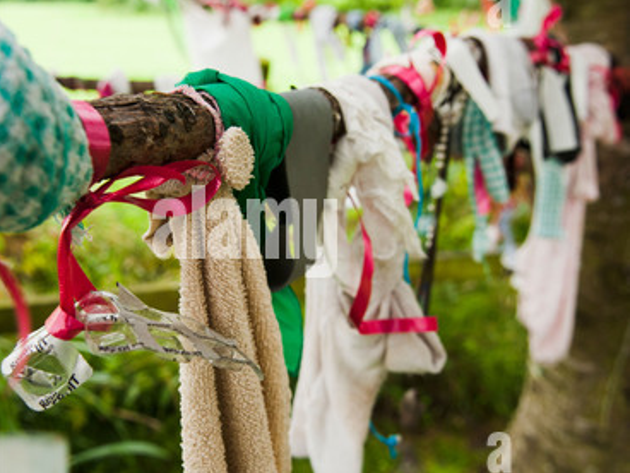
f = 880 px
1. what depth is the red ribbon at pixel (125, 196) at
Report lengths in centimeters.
Approx. 62.7 cm
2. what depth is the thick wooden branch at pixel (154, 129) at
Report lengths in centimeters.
Approx. 60.6 cm
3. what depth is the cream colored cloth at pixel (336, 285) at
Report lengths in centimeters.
Approx. 89.9 cm
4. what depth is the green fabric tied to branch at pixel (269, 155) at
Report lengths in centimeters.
Approx. 70.1 cm
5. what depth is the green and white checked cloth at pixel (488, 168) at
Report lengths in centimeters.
Approx. 107.8 cm
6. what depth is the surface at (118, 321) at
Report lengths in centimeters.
Approx. 60.2 cm
